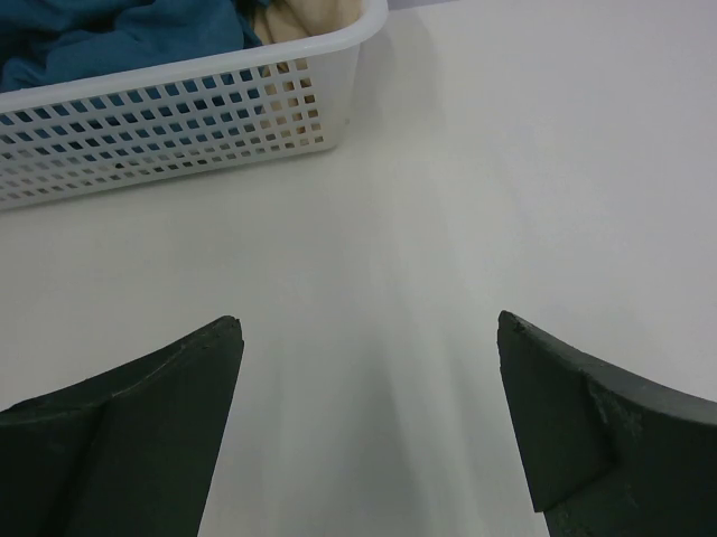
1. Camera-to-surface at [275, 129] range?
about 0.286 m
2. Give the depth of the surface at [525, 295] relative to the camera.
about 0.248 m
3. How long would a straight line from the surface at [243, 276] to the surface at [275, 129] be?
about 0.099 m
